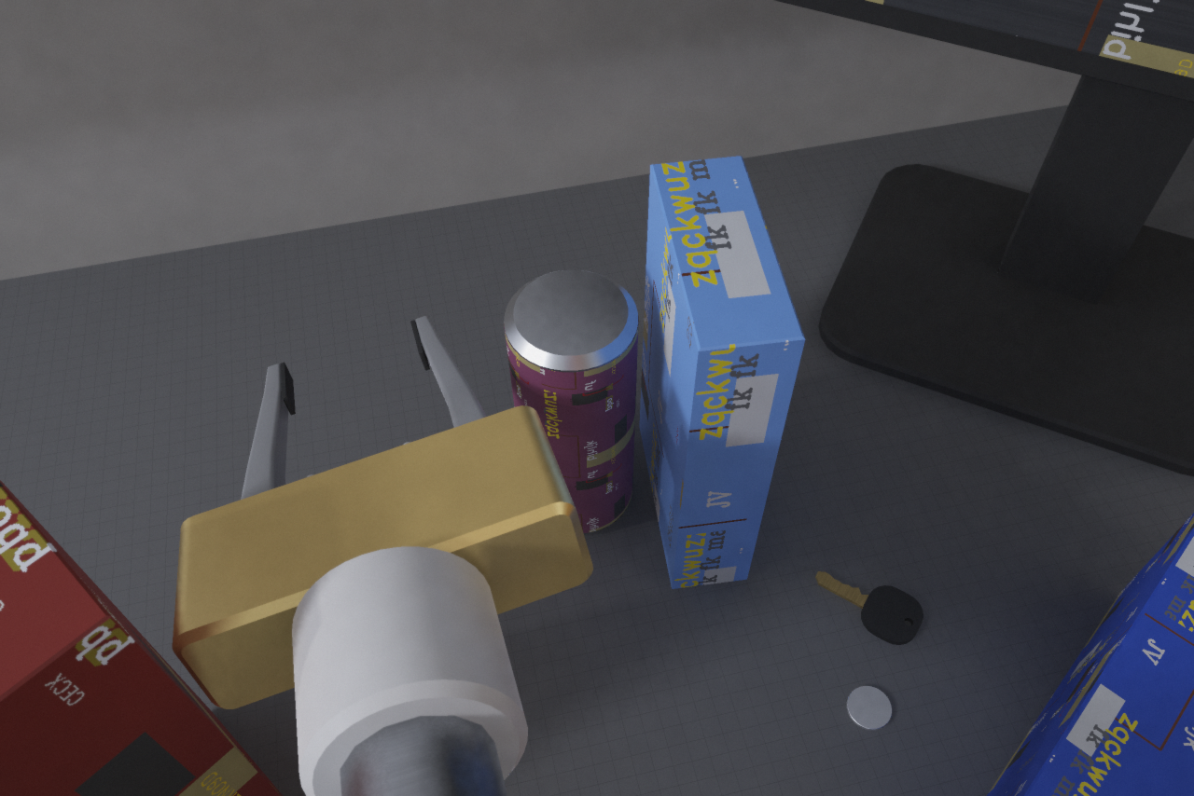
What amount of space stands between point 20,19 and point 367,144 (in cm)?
20.8

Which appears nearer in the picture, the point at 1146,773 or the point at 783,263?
the point at 1146,773

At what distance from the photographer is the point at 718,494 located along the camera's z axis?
40.0cm

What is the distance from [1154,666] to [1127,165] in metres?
0.264

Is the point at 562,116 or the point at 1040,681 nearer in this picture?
the point at 1040,681

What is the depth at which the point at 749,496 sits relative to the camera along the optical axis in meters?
0.404

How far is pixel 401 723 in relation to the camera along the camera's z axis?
0.813 feet

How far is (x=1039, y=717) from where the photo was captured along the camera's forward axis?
42.0 cm

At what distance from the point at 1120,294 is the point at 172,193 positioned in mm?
594

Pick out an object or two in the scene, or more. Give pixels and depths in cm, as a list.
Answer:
- can (579,382): 38.3 cm
- box (713,366): 33.2 cm

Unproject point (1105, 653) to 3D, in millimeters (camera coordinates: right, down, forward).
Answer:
(183, 92, 359)

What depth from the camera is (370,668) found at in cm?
25.0

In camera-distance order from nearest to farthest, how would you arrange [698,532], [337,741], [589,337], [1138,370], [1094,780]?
1. [337,741]
2. [1094,780]
3. [589,337]
4. [698,532]
5. [1138,370]

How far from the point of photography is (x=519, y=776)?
413 mm

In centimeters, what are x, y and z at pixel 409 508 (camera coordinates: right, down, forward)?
(-5.8, 3.4, 31.0)

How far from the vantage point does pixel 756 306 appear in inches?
13.20

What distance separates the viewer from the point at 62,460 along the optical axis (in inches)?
20.10

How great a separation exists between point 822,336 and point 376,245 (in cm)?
26.9
